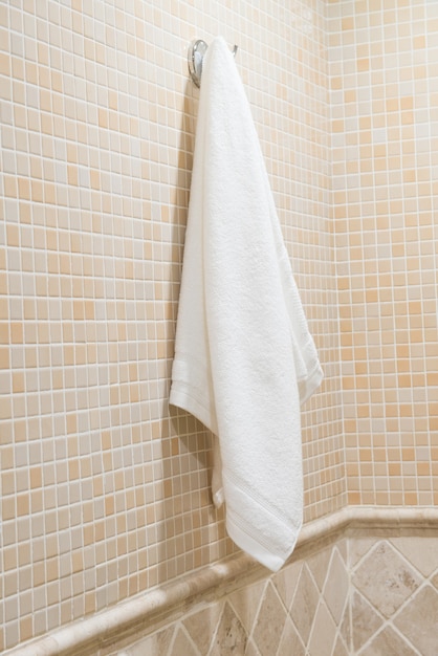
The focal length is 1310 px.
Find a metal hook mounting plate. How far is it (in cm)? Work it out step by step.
Location: (196, 60)
Opposite edges: (195, 84), (197, 39)
Size in the image = sqrt((197 - 195)^2 + (84 - 39)^2) = 45 px
Actual size: about 5.5 cm
Depth = focal length * actual size / size in the image = 1310 * 5.5 / 45 = 160.1 cm
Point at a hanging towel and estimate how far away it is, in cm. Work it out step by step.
Location: (241, 326)
Opposite edges: (216, 41), (266, 565)
Size in the image = sqrt((266 - 216)^2 + (565 - 41)^2) = 526 px
Actual size: about 61.1 cm
Depth = focal length * actual size / size in the image = 1310 * 61.1 / 526 = 152.2 cm
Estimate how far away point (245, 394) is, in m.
1.49
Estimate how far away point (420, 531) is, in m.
1.87
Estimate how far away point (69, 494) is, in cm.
139.2
